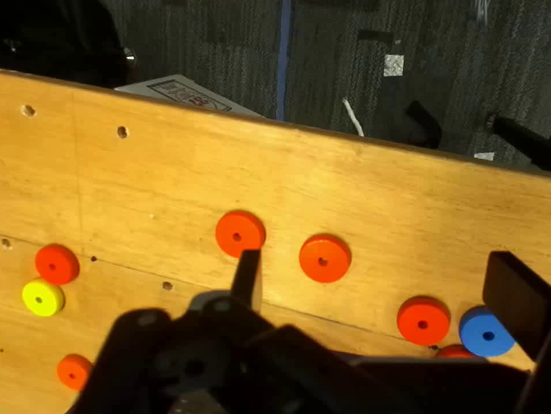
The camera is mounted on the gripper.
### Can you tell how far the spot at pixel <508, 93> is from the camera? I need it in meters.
1.054

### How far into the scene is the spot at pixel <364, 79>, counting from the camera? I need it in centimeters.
113.0

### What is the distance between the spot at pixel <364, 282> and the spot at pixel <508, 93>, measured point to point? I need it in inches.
38.3

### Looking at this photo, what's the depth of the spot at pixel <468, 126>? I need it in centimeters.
110.7

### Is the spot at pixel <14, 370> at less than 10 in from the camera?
no

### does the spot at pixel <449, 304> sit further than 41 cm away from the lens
no

